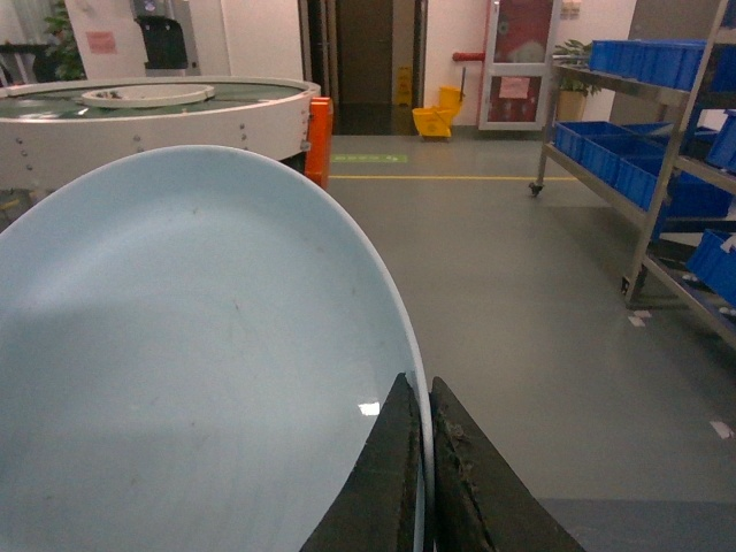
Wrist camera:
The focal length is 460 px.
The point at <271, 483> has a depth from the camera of 110 millimetres.
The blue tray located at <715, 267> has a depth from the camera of 1665 millimetres.
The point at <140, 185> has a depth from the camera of 141 millimetres.
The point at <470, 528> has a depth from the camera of 65 millimetres.
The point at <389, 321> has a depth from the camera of 98 millimetres.
